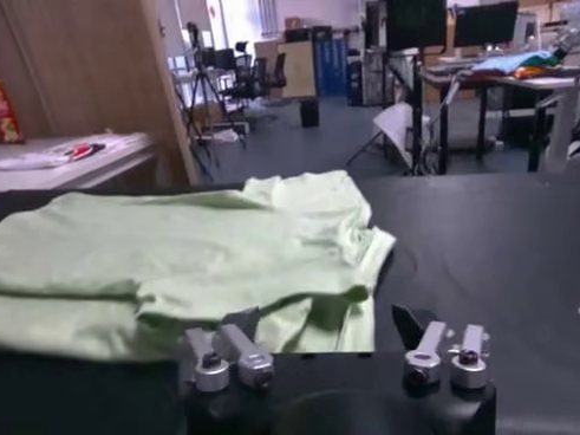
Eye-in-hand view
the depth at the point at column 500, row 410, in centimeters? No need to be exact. 22 centimeters
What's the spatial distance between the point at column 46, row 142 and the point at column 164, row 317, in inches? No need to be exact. 50 inches
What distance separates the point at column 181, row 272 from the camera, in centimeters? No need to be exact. 38 centimeters
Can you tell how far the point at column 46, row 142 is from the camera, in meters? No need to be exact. 1.31 meters
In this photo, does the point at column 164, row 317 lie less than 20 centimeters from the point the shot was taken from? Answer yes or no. no
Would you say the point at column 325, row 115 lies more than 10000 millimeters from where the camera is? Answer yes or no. no
